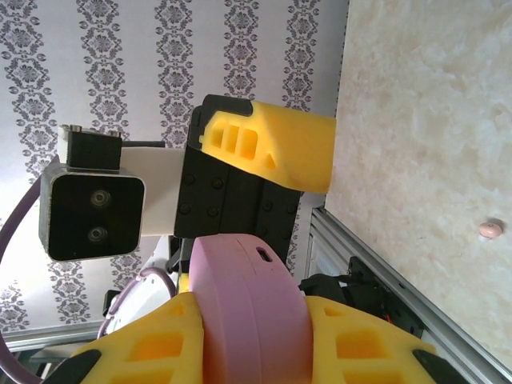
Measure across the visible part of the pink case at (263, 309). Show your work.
Actual span ≈ 2.7 cm
Edge pixels: (200, 309), (307, 309)
Span in the image = 307 - 200 = 107 px
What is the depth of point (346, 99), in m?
0.640
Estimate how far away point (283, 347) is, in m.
0.072
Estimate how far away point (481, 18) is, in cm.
35.1
